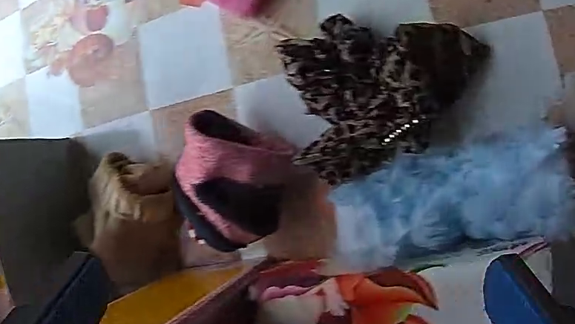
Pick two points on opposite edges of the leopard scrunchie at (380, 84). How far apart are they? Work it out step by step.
Physical size ≈ 10.5 cm
Opposite edges: (305, 106), (482, 68)
Size in pixels = √((482 − 305)² + (106 − 68)²) = 181 px
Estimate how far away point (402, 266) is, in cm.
20.9
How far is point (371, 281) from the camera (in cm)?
20.7
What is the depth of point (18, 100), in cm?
35.8
